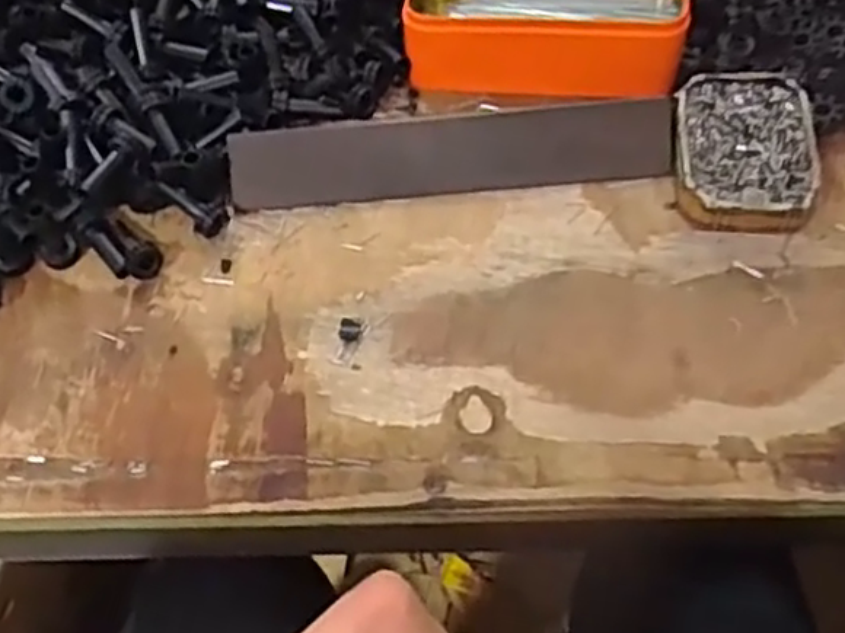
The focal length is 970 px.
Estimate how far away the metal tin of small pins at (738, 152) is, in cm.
46.6
